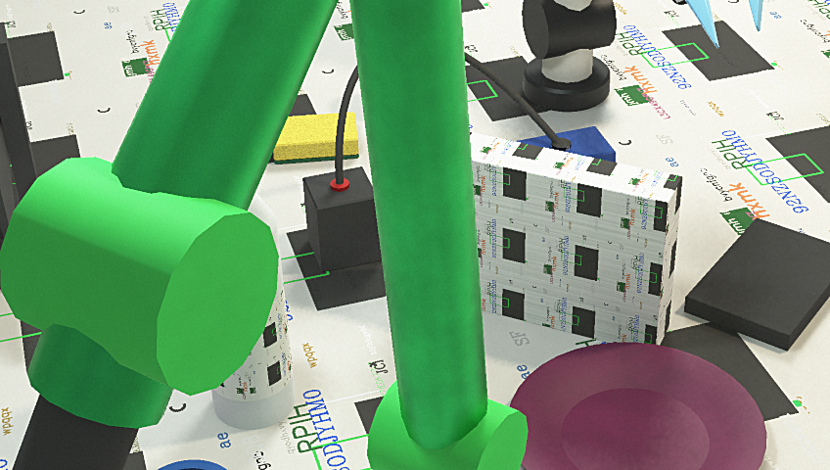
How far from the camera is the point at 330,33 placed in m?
2.23

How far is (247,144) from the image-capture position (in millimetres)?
732

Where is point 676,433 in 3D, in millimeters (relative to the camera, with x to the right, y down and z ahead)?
(270, 204, 1472)

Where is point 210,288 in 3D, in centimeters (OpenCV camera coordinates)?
(-10.0, 2.6, 69.8)

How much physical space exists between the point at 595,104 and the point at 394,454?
93.3cm

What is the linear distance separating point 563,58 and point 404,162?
103.9 centimetres

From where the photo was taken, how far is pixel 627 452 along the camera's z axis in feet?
4.76

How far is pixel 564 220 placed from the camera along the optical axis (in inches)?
60.25

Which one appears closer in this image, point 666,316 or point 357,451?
point 357,451

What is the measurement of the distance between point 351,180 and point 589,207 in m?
0.33

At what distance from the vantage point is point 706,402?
4.923 ft

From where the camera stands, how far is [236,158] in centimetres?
72.7

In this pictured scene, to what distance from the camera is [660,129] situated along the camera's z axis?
6.446ft

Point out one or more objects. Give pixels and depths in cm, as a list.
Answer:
- sponge (315,139): 191.2 cm

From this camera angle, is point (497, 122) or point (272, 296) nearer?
point (272, 296)

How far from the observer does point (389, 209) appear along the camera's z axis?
102.8cm

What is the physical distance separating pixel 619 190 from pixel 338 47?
81.7 centimetres

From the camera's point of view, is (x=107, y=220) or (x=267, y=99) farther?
(x=267, y=99)
